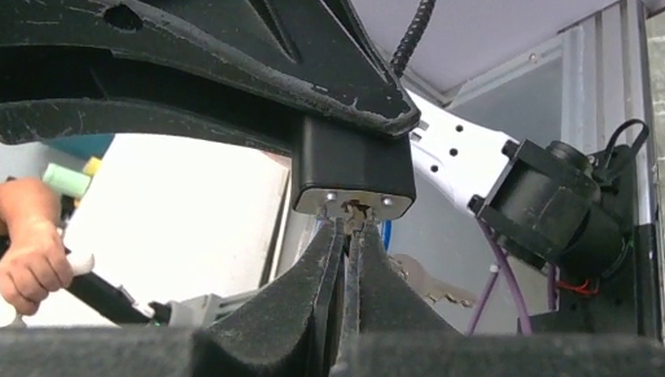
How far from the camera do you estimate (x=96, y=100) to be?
173 mm

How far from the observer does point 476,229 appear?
61.2 cm

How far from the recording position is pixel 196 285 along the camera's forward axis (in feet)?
8.652

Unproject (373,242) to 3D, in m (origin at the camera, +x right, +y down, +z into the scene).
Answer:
(0.009, 0.012, 0.122)

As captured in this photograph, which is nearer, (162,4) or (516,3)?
(162,4)

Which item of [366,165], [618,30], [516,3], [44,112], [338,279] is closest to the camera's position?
[338,279]

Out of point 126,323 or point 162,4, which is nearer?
point 162,4

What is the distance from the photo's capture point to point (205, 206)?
9.157 ft

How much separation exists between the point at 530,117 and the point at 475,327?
250 millimetres

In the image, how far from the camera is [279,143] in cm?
17.5

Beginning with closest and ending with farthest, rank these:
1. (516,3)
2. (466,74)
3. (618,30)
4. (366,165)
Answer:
(366,165) < (618,30) < (516,3) < (466,74)

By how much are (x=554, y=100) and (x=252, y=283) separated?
238.2cm

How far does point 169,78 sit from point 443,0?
1.784 ft

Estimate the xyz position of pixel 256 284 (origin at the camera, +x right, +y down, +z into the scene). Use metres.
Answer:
(-0.370, 0.470, 2.843)

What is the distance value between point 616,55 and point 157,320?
83.6 centimetres

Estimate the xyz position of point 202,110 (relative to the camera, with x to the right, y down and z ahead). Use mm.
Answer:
(-40, -24, 177)

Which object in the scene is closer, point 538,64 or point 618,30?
point 618,30

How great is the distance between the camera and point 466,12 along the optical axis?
2.171 feet

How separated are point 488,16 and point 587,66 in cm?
13.7

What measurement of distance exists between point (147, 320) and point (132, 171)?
5.698 ft

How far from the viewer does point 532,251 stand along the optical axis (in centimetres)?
42.5

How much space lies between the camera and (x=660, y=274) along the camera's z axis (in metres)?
0.429

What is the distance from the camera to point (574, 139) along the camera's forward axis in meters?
0.559
